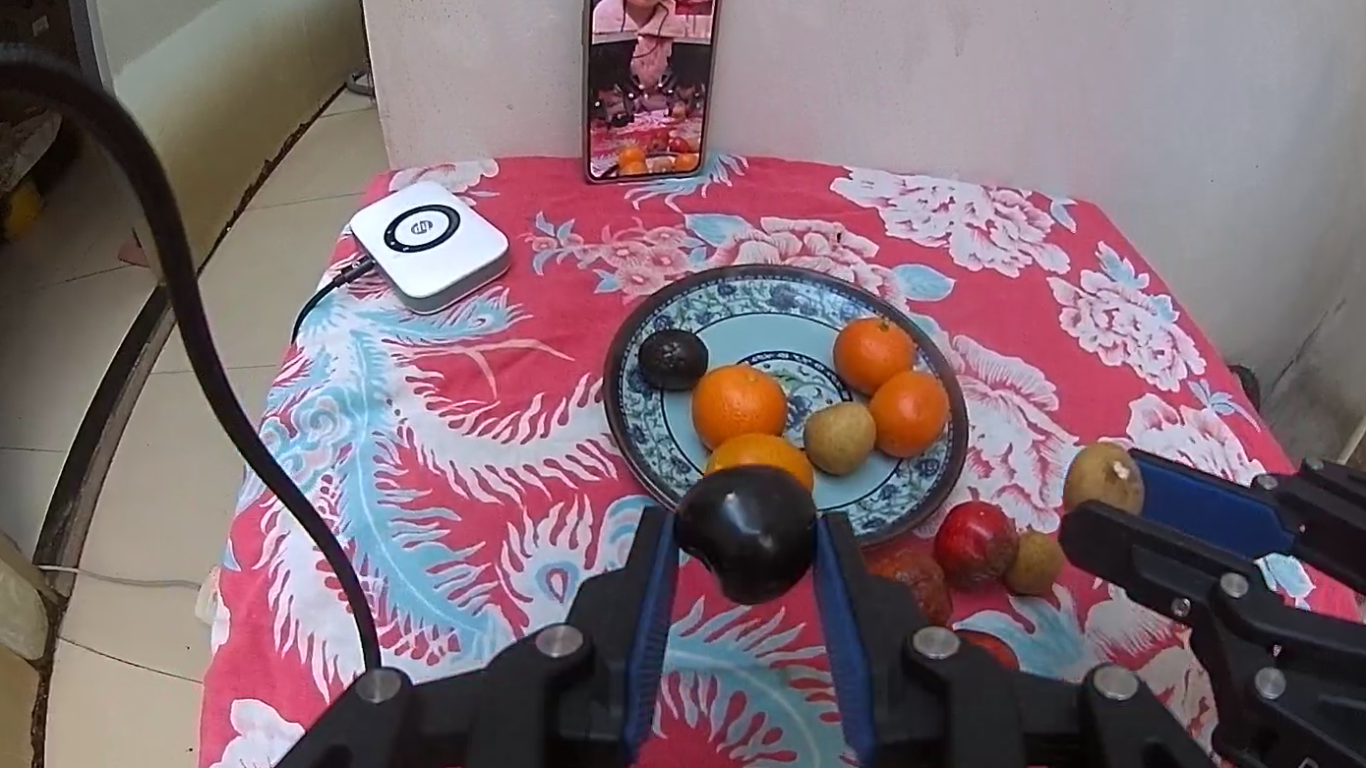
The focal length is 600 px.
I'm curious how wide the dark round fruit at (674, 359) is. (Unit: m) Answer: 0.028m
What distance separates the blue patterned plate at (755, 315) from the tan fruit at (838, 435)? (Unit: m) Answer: 0.088m
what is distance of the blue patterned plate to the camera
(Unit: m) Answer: 0.280m
